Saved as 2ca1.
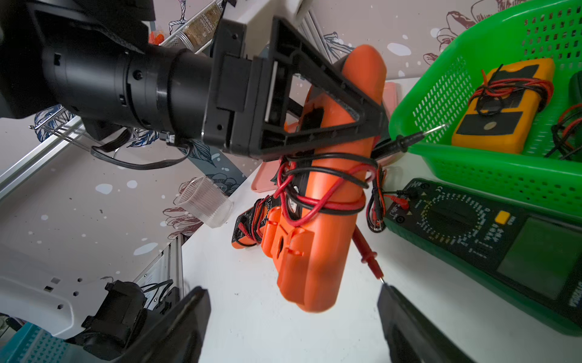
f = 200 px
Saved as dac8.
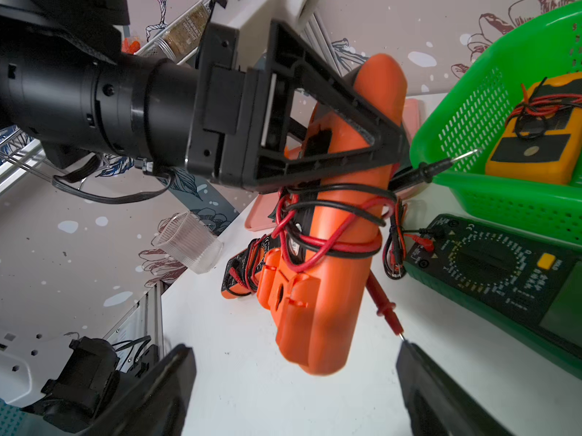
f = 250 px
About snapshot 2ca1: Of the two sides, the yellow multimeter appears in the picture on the right.
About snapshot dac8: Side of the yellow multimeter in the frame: right.
